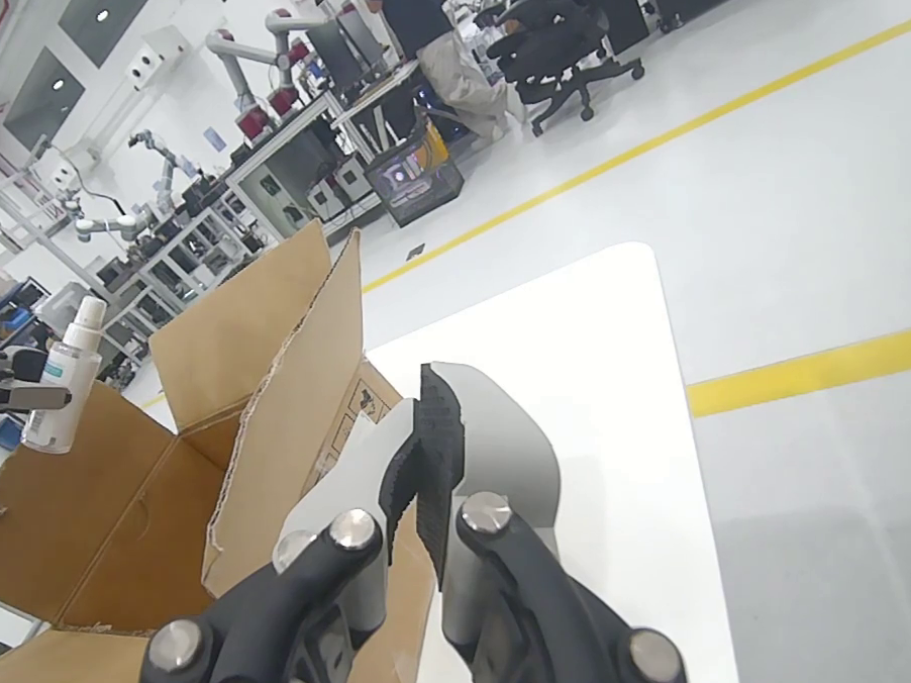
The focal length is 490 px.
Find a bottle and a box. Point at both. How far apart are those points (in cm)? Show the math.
Bottle: at (73, 363), depth ≈ 41.7 cm
Box: at (122, 532), depth ≈ 49.6 cm
Offset across the image ≈ 16.9 cm
Depth offset = 49.6 − 41.7 = 7.9 cm
Distance = √(offset across the image² + depth offset²) = √(16.9² + 7.9²) = 18.7 cm
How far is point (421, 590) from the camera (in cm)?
39.3
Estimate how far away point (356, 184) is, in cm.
355.7
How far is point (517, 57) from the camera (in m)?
2.637
